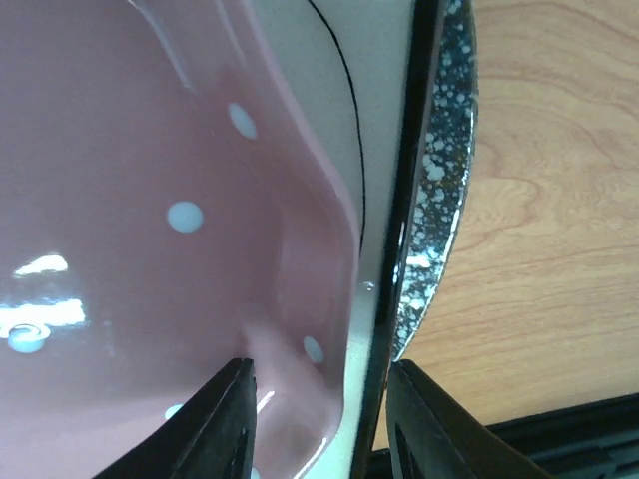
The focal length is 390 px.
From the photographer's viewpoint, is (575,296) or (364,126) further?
(575,296)

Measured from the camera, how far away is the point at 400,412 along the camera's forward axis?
8.0cm

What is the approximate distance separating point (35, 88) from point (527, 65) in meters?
0.138

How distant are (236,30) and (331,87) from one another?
0.021 metres

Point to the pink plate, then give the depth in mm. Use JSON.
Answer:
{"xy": [149, 201], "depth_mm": 88}

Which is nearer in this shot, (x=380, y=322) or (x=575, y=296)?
(x=380, y=322)

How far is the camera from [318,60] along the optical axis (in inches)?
3.08

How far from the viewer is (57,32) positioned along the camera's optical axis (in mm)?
72

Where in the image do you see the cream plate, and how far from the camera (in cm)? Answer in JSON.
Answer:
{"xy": [384, 110], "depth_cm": 8.3}

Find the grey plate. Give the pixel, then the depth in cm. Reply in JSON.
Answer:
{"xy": [443, 201], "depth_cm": 12.1}

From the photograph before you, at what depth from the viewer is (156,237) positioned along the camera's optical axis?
0.092 m

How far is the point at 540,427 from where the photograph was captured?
235 mm

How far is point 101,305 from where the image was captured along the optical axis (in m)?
0.094

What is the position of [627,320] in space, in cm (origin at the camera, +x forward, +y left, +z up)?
(20.8, -16.8, -4.3)

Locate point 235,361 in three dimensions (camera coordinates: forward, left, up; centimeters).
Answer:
(8.7, 1.8, -2.7)

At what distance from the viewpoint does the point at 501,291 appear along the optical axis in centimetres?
17.4

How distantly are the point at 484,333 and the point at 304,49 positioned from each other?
0.158 metres

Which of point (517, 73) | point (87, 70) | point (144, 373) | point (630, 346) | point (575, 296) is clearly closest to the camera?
point (87, 70)

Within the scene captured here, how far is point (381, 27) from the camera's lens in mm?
76

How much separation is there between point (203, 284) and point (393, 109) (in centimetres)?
6.1
